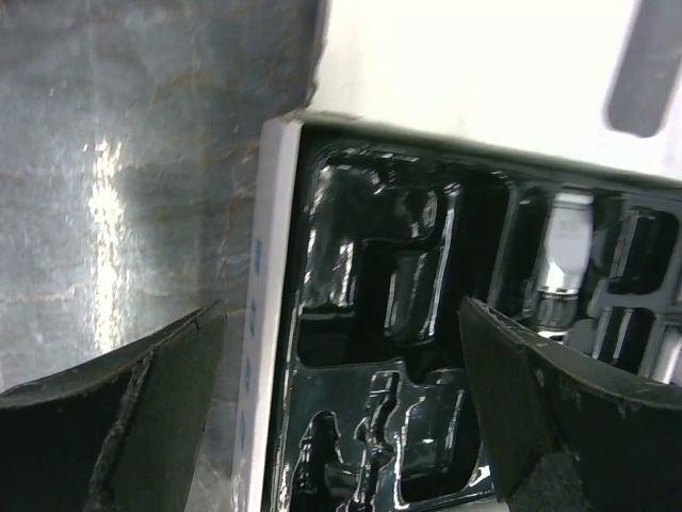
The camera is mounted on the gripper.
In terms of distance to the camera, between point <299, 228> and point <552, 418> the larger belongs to point <299, 228>.
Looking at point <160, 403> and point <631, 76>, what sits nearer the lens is point <160, 403>.
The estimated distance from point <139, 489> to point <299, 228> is 10cm.
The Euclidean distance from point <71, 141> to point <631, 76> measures 25cm.
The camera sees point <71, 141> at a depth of 18cm.
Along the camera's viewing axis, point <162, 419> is 10cm out.
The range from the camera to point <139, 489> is 9cm.
